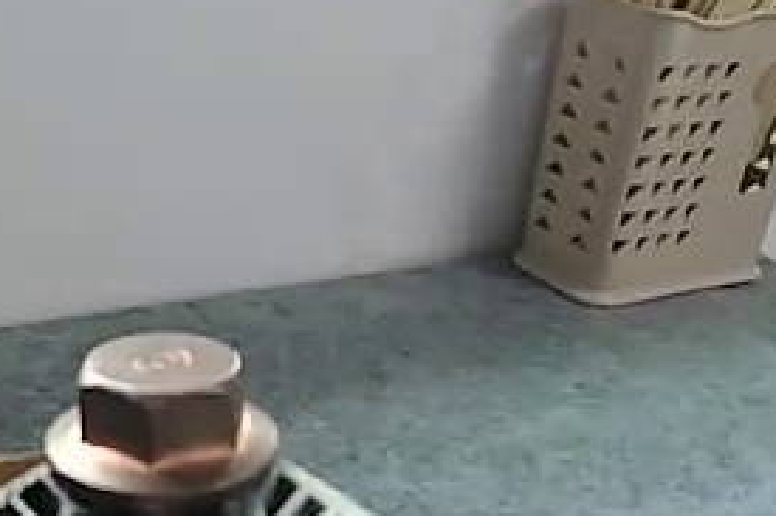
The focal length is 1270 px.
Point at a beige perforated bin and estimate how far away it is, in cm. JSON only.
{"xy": [673, 122], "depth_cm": 65.0}
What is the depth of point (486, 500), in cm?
49.7
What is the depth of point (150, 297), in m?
0.615
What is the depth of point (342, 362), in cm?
58.7
